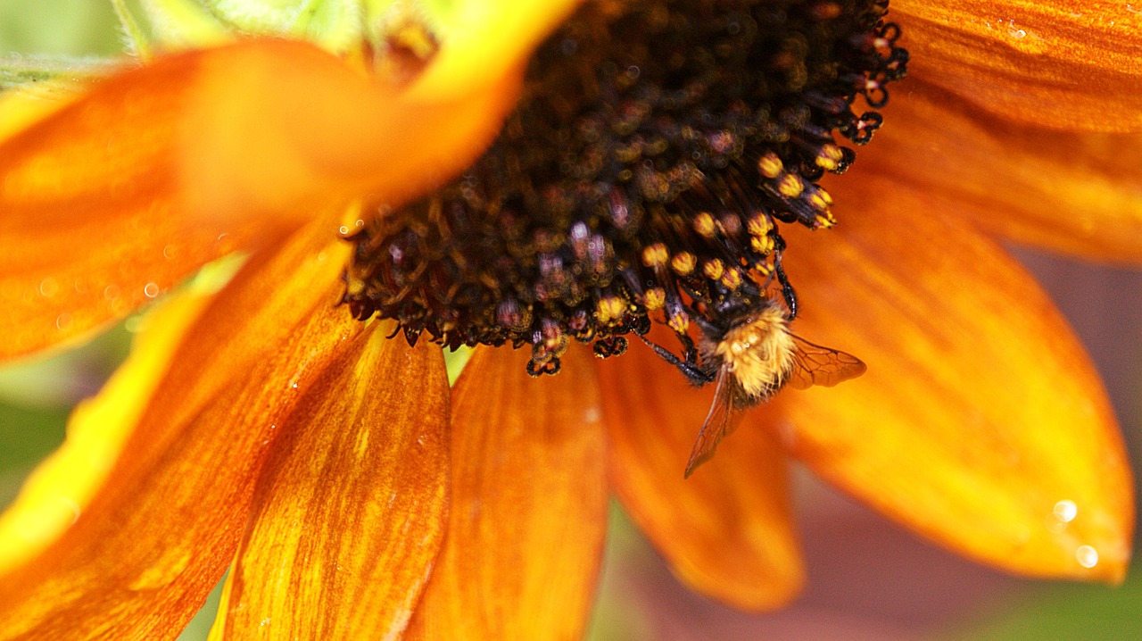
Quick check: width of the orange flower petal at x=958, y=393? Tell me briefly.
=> 2.2 centimeters
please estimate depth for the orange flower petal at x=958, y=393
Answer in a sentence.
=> I'd say 13.4 centimeters.
